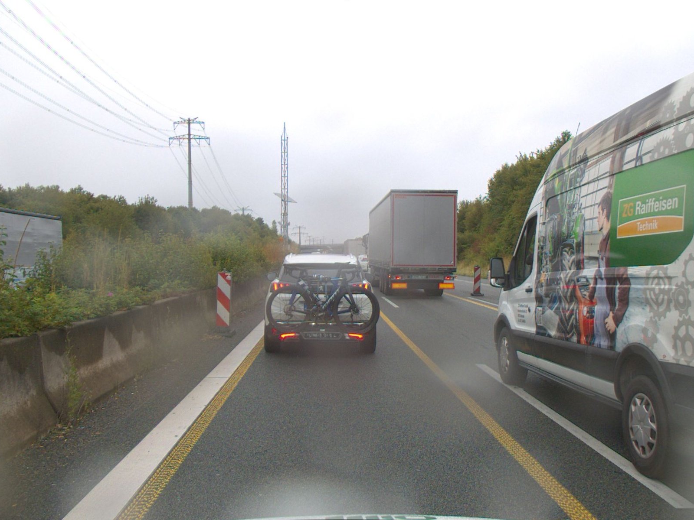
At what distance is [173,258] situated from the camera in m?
13.9

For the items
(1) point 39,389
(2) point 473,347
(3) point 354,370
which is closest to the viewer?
(1) point 39,389

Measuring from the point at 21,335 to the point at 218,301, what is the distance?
401 inches

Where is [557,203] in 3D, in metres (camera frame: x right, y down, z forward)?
(2.15, -0.54, 7.14)

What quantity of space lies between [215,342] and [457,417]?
7035mm

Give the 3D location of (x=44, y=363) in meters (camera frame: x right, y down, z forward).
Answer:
(-2.68, 0.87, 6.21)

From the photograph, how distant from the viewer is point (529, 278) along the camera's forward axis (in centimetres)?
826

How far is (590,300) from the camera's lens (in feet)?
20.1

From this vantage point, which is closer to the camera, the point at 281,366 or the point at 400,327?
the point at 281,366

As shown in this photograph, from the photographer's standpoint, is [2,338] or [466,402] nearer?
[2,338]

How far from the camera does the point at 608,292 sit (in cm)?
573

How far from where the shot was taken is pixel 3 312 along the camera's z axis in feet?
19.4

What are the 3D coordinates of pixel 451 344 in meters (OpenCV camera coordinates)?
(1.88, 1.45, 12.61)

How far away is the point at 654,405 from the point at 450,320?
1263 cm

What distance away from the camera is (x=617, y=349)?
5.56 meters

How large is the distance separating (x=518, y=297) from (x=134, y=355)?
15.8ft

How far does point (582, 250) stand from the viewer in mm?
6344

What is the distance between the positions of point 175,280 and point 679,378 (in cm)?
1035

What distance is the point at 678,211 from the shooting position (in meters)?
4.70

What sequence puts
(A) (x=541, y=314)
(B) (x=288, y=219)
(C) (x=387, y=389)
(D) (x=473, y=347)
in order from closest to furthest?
(A) (x=541, y=314)
(C) (x=387, y=389)
(D) (x=473, y=347)
(B) (x=288, y=219)

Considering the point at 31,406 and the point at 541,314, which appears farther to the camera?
the point at 541,314

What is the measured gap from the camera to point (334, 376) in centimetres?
952

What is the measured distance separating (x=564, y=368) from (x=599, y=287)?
1258 millimetres
